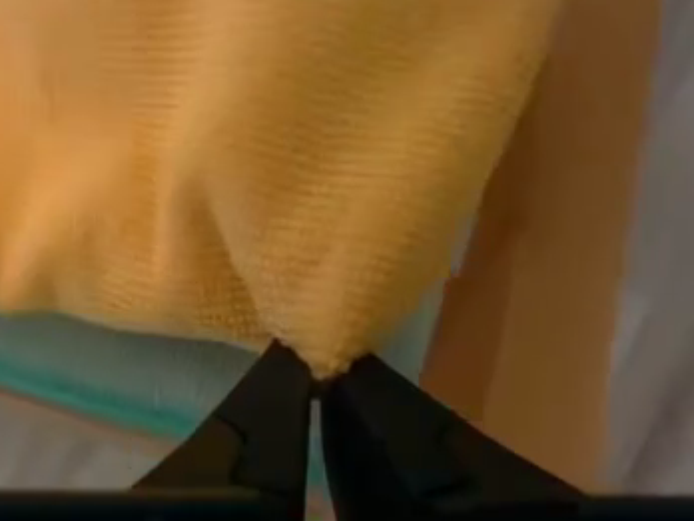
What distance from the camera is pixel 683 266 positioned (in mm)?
168

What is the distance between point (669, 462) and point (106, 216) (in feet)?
0.453

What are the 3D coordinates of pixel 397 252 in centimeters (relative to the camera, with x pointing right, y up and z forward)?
(0.7, 0.1, 9.3)

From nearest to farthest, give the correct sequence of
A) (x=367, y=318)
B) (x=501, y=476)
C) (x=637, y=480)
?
(x=501, y=476) → (x=367, y=318) → (x=637, y=480)

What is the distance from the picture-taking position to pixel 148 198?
0.336 ft

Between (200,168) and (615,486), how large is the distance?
12.5cm

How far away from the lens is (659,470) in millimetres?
159

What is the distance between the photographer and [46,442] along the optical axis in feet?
0.559

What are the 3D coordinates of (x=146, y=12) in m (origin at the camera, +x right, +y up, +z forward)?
(-0.034, 0.042, 0.105)

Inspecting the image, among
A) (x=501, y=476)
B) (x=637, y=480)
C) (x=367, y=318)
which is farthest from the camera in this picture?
(x=637, y=480)

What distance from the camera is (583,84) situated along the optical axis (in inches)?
7.01

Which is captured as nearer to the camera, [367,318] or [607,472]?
[367,318]

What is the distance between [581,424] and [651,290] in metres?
0.037

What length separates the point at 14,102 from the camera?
0.115 m

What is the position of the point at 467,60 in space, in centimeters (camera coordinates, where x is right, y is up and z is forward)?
(1.8, 3.0, 10.1)

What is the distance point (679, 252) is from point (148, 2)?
137mm

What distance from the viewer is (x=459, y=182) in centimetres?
9.8

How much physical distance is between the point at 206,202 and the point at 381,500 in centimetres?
5.0

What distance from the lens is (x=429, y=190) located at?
0.313 feet

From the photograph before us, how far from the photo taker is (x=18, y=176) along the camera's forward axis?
113mm

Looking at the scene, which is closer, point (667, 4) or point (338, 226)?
point (338, 226)

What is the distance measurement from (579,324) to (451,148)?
89 millimetres

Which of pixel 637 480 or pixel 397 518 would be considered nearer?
pixel 397 518
